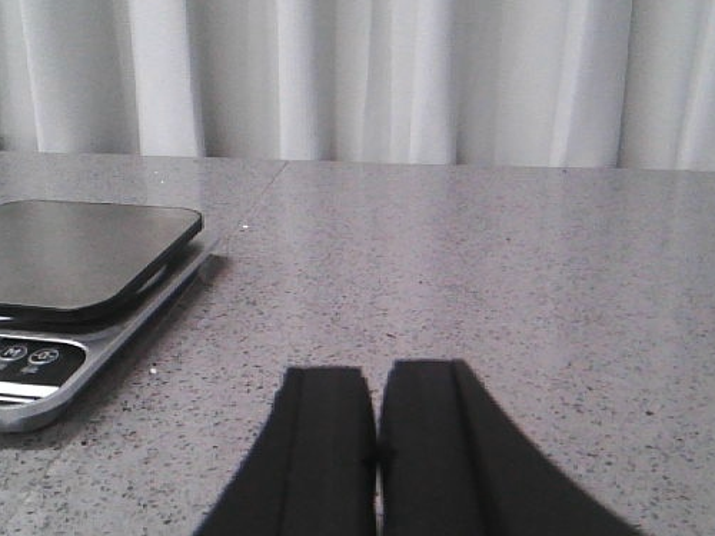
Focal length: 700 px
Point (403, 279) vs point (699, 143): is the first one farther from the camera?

No

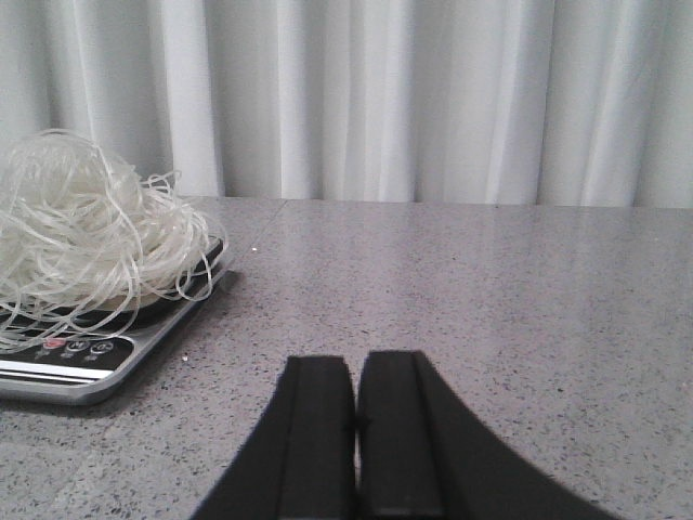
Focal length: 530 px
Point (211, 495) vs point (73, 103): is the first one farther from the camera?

No

